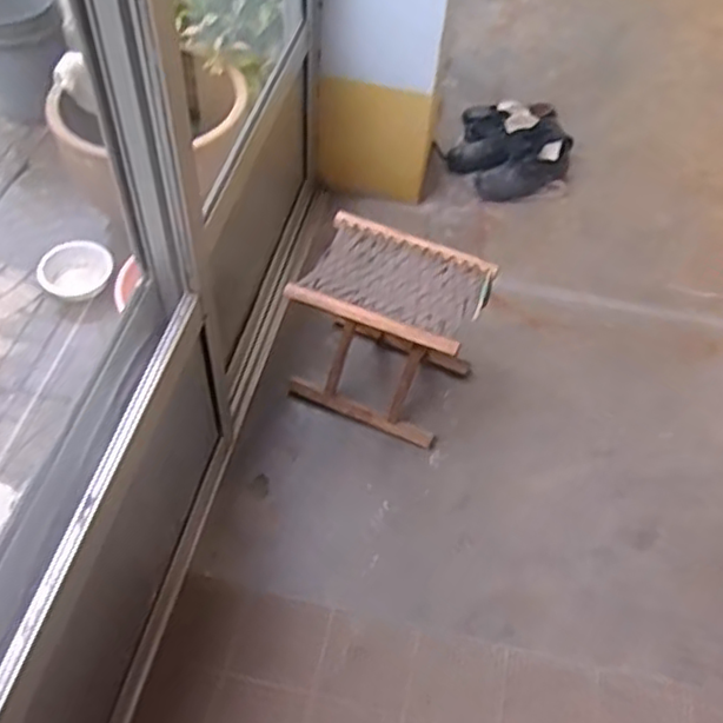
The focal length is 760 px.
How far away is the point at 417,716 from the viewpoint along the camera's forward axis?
1.183m

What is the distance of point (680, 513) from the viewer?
4.602ft

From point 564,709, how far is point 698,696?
222mm

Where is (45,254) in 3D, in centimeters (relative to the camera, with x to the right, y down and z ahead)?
(-86.1, -29.0, 207.4)

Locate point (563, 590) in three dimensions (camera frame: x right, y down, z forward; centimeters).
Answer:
(35.0, 39.6, 131.8)

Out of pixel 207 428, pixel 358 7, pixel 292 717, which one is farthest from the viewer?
pixel 358 7

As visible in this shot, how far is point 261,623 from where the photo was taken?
127.2cm

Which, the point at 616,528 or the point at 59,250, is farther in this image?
the point at 59,250

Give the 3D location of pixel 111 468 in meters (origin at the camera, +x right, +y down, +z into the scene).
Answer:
(-0.302, 0.129, 0.922)

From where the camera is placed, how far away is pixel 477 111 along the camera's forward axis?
6.727ft

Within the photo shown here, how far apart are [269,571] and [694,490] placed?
2.633 ft

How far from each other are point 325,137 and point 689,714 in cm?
131.3

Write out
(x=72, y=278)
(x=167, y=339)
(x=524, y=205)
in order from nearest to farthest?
(x=167, y=339), (x=524, y=205), (x=72, y=278)

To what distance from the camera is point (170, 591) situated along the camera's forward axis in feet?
4.127

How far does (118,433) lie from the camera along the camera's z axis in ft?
3.070

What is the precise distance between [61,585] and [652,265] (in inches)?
57.72

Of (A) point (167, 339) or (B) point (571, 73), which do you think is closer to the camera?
(A) point (167, 339)

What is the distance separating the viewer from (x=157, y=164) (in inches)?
35.82

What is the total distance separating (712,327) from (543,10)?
4.203ft

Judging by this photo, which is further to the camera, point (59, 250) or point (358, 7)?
point (59, 250)

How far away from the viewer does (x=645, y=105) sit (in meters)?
2.111

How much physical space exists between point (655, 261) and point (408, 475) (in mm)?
828

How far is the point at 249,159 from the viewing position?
4.231ft
